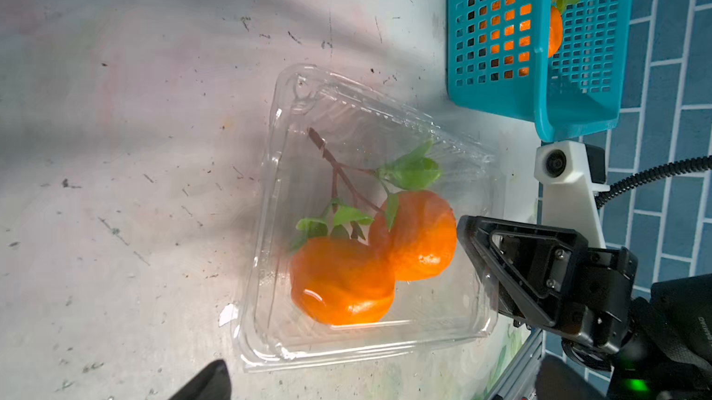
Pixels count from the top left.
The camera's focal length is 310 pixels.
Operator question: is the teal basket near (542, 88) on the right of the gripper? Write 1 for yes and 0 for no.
1
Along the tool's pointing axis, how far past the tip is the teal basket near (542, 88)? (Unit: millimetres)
178 millimetres
